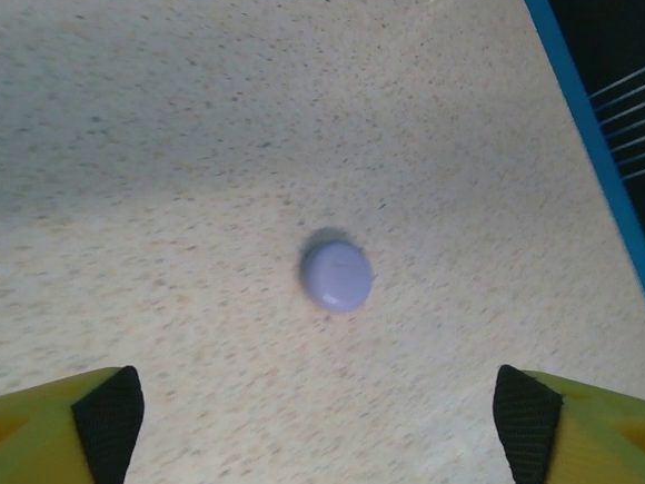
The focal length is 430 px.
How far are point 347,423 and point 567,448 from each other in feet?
0.766

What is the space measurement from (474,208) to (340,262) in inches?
6.53

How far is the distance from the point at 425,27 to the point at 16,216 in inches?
15.02

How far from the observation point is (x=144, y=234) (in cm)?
25.2

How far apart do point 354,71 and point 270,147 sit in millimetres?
113

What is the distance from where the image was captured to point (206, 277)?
0.865ft

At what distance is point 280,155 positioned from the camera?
1.012ft

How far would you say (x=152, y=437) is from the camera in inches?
9.07

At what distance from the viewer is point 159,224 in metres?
0.258

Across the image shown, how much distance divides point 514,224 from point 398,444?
23.0cm

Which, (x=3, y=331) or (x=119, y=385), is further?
(x=3, y=331)

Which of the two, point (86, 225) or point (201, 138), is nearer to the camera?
point (86, 225)

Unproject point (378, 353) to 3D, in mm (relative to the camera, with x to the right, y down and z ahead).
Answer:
(39, 78, 308)

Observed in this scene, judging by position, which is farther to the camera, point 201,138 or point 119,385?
point 201,138

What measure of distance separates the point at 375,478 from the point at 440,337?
0.368ft

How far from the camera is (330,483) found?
0.270 meters

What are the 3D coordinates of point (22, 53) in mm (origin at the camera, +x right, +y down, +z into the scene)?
(-174, -109, 243)

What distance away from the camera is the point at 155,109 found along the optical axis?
273 millimetres

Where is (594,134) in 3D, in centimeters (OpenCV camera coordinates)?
(33.6, -13.3, 53.5)

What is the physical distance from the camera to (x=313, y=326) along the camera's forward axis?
11.39 inches

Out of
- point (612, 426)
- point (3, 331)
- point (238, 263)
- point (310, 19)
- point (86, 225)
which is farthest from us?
point (310, 19)

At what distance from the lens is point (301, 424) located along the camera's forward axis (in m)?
0.270

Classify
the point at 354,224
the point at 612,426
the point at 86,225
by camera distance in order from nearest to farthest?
1. the point at 612,426
2. the point at 86,225
3. the point at 354,224
